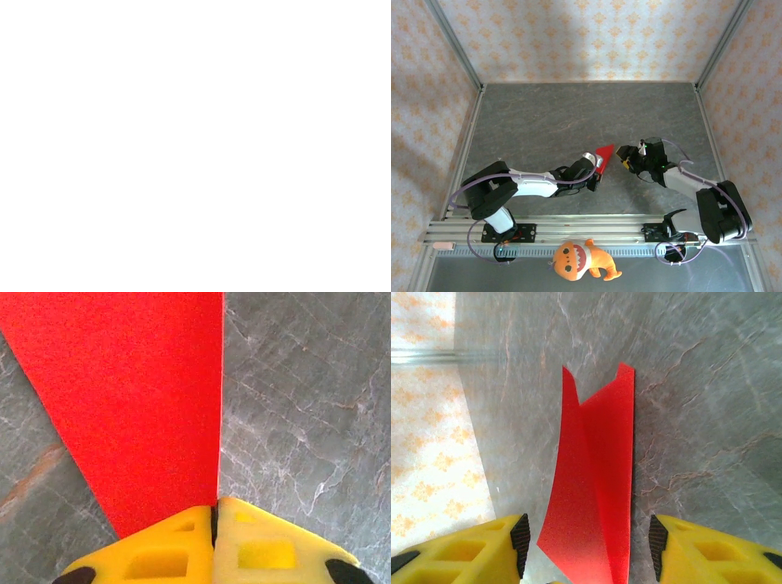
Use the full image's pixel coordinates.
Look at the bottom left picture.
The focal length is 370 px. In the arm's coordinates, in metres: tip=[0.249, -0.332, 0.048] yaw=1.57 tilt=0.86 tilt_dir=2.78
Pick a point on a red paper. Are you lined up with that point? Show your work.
Red paper: pixel (110, 329)
Going straight down, the gripper lands at: (183, 519)
Offset right in the image: about -0.030 m
Offset up in the image: about 0.065 m
Image right, in the arm's axes = (cos(yaw), sin(yaw)) = (cos(1.57), sin(1.57)) = (0.001, 1.000)
Image up, in the arm's axes = (-sin(yaw), cos(yaw)) = (-1.000, 0.001)
Move = offset right * image right + offset up * image up = -0.030 * (0.001, 1.000) + 0.065 * (-1.000, 0.001) = (-0.065, -0.030) m
Target = tip + move = (0.249, -0.332) + (-0.065, -0.030) = (0.184, -0.362) m
Distance to move = sqrt((-0.065)^2 + (-0.030)^2) = 0.072 m
Lined up (within 0.02 m)? 0.072 >= 0.02, so no
